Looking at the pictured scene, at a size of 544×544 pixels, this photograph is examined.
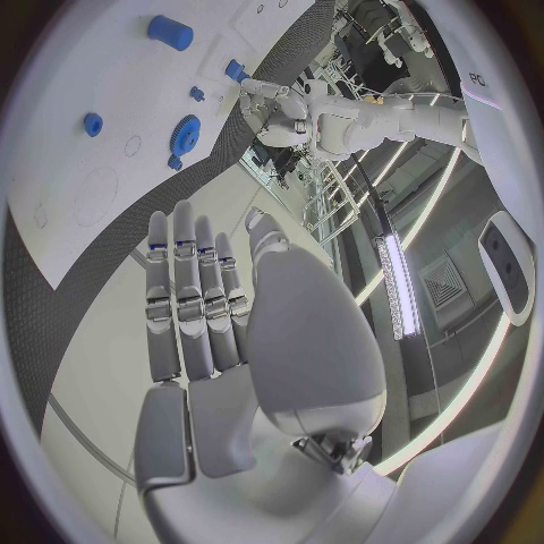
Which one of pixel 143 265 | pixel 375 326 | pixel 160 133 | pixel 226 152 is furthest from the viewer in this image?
pixel 375 326

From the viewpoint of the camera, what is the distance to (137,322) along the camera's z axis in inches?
30.59

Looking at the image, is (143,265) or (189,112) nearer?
(189,112)

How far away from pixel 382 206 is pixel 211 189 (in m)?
1.297

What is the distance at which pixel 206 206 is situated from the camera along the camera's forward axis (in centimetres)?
129.8

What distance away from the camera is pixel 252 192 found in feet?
4.869

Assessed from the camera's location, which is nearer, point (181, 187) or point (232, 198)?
point (181, 187)

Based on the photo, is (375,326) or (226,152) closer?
(226,152)

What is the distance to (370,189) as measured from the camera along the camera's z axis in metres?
0.627

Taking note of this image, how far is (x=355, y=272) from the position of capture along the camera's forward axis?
8.661ft

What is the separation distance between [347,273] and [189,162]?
3.063 metres

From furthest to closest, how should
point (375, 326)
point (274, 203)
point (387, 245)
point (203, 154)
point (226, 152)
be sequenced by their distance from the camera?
point (375, 326) → point (274, 203) → point (387, 245) → point (226, 152) → point (203, 154)

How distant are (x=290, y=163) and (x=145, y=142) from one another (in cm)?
238.0

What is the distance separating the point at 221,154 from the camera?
0.458 meters

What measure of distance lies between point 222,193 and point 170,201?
1104 mm

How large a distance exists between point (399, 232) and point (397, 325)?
2985 millimetres

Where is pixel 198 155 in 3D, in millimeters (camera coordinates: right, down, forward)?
(-167, -229, 313)

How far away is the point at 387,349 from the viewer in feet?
6.212

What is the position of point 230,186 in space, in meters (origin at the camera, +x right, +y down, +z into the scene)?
(-0.344, -0.650, 1.340)

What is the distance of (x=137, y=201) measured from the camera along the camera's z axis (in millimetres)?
201

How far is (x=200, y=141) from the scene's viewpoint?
10.52 inches

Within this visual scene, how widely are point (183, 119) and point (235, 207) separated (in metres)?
1.384

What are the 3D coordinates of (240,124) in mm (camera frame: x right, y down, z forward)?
(-83, -378, 397)
